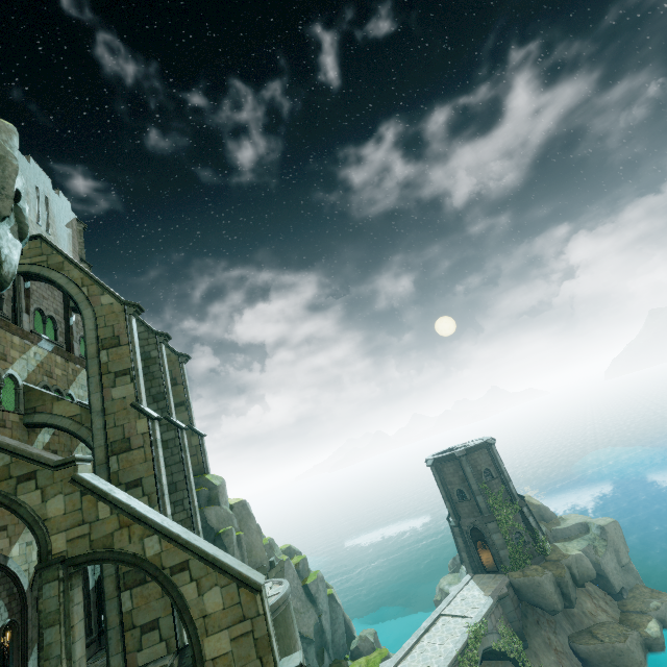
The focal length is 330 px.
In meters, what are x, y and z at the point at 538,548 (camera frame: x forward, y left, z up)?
(28.08, -17.24, -18.12)

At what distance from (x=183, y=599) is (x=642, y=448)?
101307 millimetres

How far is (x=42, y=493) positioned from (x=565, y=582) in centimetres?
3320

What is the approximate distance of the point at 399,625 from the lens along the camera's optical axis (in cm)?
3781

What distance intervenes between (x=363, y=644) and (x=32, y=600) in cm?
2209

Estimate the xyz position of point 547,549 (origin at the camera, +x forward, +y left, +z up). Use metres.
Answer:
(27.92, -17.93, -18.11)

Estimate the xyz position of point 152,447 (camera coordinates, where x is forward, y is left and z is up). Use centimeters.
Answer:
(1552, 841, -531)

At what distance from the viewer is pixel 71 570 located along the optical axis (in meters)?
10.3

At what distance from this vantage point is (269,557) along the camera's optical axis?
23.8m

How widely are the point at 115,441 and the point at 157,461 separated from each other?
221 centimetres

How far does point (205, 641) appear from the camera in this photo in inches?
389

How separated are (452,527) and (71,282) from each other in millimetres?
35225

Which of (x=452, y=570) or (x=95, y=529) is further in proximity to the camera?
(x=452, y=570)

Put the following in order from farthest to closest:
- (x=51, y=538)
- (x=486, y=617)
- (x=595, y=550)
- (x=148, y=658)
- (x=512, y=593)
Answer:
1. (x=595, y=550)
2. (x=512, y=593)
3. (x=486, y=617)
4. (x=148, y=658)
5. (x=51, y=538)

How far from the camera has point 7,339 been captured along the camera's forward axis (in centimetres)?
1593

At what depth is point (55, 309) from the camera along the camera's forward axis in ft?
69.4

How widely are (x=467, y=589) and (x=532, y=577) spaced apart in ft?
16.8

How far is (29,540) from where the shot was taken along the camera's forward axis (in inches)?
556

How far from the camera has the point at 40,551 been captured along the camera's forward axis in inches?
409

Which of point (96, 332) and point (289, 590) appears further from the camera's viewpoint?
point (96, 332)

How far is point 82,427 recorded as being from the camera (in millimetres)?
15609

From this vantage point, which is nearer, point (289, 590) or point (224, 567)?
point (224, 567)

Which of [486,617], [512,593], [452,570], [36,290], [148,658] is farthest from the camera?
[452,570]
